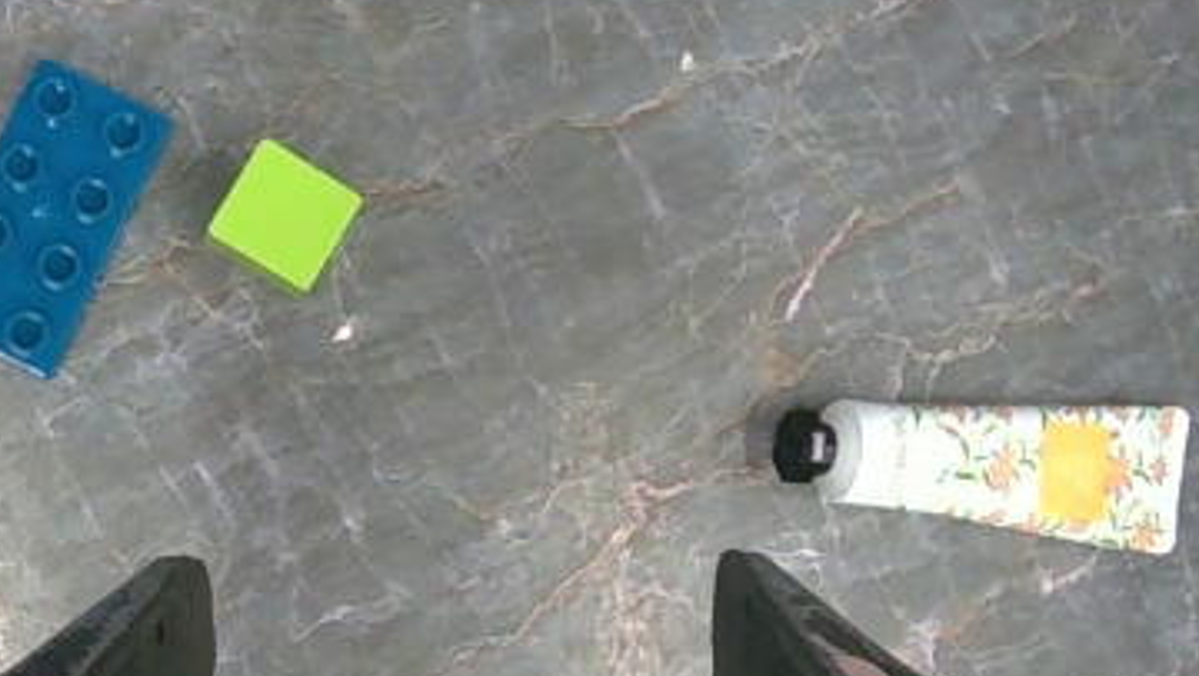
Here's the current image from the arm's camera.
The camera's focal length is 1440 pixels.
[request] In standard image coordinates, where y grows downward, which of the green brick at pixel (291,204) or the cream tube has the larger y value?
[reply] the cream tube
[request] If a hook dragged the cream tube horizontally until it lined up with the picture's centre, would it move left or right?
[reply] left
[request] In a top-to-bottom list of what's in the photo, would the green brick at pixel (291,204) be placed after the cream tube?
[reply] no
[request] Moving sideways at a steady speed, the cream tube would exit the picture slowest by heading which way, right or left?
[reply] left
